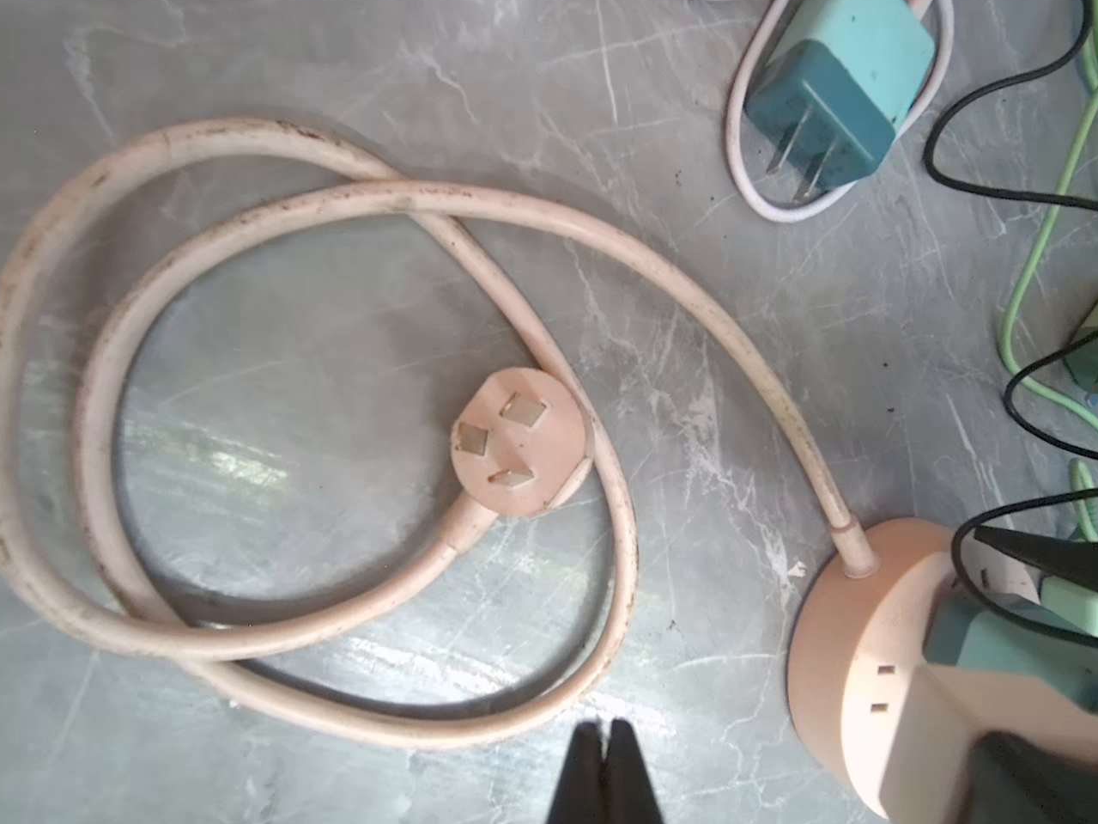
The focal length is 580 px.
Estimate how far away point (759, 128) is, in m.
0.18
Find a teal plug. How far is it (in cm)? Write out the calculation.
Location: (851, 59)
Endpoints: (777, 45), (902, 118)
Apparent size = sqrt((902 - 777)**2 + (118 - 45)**2) = 145 px
True size ~ 4.3 cm
Depth = focal length * true size / apparent size = 580 * 4.3 / 145 = 17.2 cm
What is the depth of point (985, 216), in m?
0.23
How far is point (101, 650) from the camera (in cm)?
14.0
